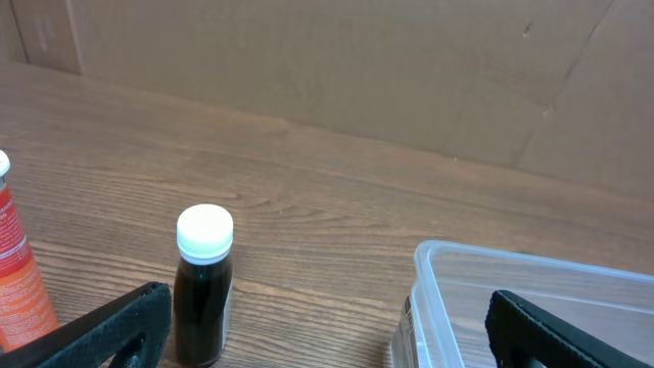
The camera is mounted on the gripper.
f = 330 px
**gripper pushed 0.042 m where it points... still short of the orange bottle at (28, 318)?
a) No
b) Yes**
b

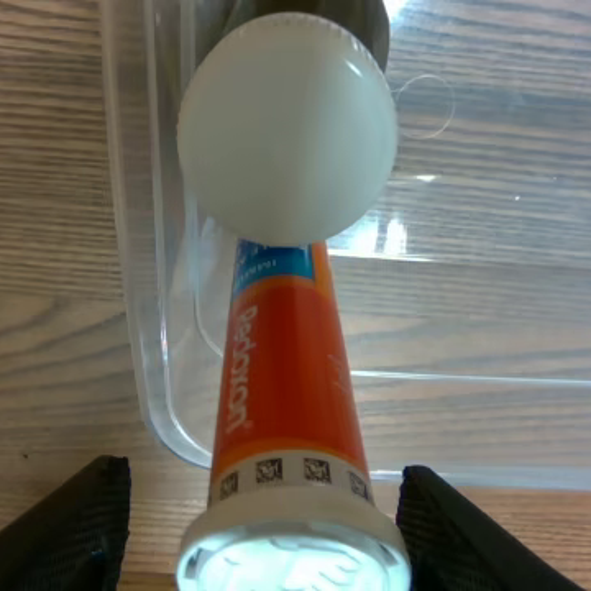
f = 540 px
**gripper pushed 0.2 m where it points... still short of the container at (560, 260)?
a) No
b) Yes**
a

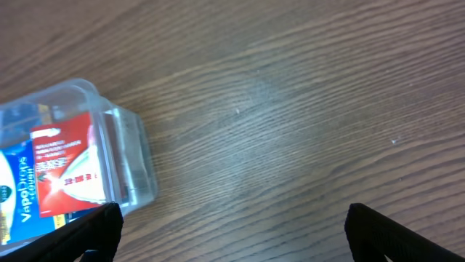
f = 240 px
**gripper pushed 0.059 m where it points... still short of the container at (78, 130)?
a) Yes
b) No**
a

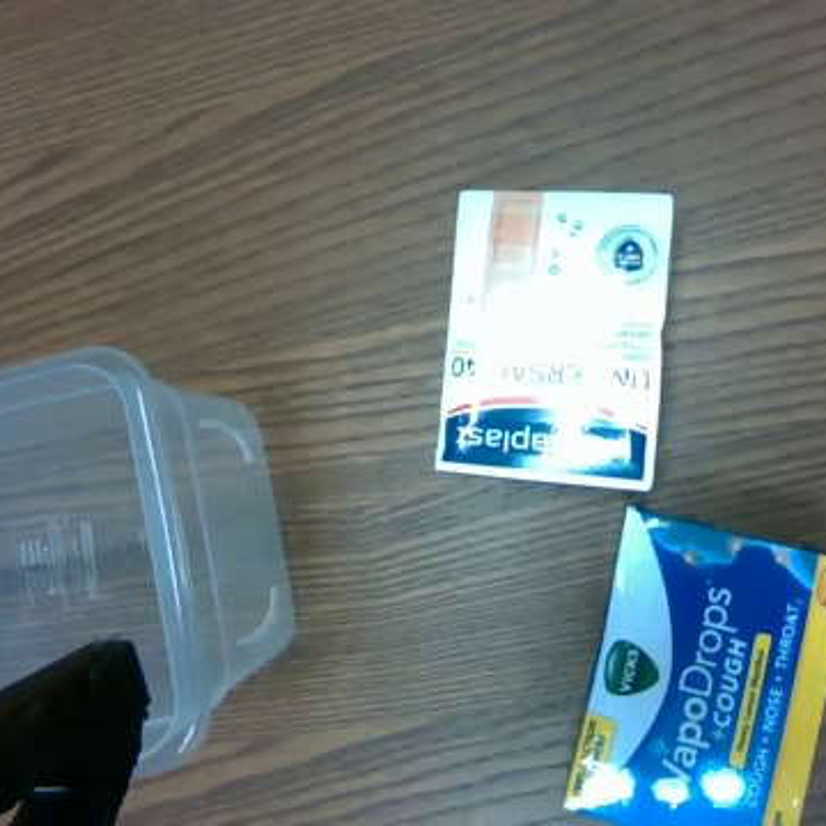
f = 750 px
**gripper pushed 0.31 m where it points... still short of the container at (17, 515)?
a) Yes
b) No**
b

